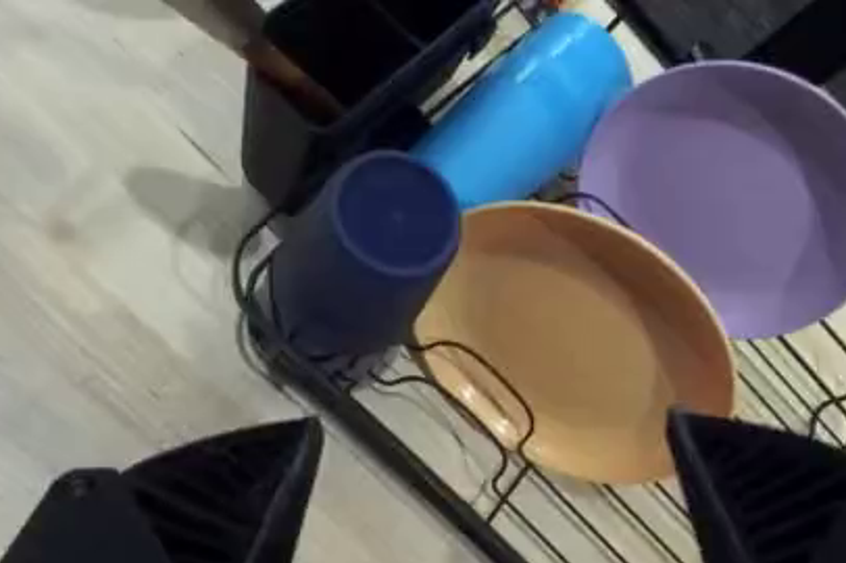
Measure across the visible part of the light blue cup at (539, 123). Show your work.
Real size ≈ 7.1 cm
Endpoints: (489, 69), (575, 162)
Apparent size = √((575 − 489)² + (162 − 69)²) = 127 px
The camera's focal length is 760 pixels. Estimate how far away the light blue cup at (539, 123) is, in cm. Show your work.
Distance from the camera = focal length × real size ÷ apparent size = 760 × 7.1 ÷ 127 = 42.5 cm
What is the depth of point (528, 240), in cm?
36.3
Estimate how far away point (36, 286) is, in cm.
37.6
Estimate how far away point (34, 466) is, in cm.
36.0
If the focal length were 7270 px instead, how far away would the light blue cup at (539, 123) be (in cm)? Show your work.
Distance from the camera = focal length × real size ÷ apparent size = 7270 × 7.1 ÷ 127 = 406.4 cm
